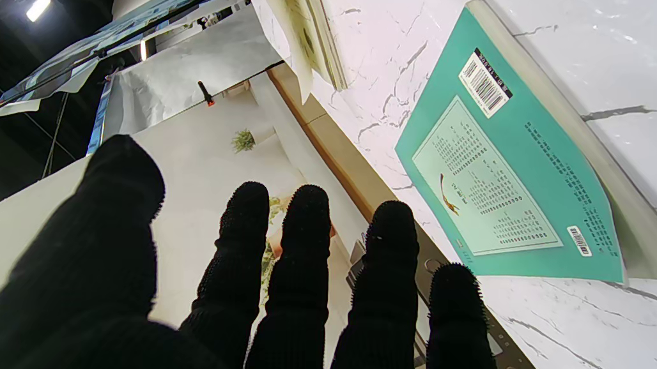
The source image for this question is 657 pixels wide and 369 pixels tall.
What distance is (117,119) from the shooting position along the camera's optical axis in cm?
226.0

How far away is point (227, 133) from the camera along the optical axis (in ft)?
3.272

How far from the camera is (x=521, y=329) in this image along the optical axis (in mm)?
318

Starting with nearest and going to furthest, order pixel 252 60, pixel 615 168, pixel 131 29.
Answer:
1. pixel 615 168
2. pixel 131 29
3. pixel 252 60

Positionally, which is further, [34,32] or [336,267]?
[34,32]

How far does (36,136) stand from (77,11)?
7.189 feet

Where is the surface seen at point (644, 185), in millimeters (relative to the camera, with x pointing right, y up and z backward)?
(121, 0, -146)

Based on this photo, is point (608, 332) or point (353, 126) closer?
point (608, 332)

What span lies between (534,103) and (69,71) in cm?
175.7

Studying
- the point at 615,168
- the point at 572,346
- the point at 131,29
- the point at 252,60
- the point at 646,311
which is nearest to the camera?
the point at 615,168

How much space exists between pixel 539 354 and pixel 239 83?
1.061m

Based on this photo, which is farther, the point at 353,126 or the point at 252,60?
the point at 252,60

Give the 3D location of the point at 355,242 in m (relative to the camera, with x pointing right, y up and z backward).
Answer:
(0.048, -0.108, -0.657)

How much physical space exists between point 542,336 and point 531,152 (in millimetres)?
186

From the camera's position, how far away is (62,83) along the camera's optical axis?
1.391 metres

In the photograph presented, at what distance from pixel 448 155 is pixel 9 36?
5.083m

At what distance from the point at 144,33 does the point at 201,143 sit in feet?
2.206

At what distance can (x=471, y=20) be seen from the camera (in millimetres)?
176

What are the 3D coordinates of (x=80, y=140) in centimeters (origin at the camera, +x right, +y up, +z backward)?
(-297.7, 53.3, -388.0)

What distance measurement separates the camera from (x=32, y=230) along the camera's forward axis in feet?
3.044

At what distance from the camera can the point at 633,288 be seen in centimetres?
17.9

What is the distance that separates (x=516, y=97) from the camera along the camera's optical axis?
17.5 centimetres

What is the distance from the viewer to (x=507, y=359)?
478 mm
